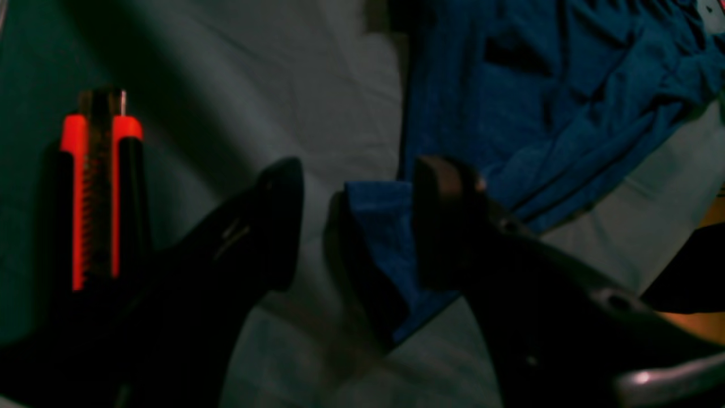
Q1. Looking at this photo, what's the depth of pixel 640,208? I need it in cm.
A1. 28.5

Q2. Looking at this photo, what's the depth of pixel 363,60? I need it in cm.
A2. 22.0

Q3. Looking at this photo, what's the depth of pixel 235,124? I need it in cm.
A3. 17.9

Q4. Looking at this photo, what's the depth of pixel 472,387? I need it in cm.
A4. 20.2

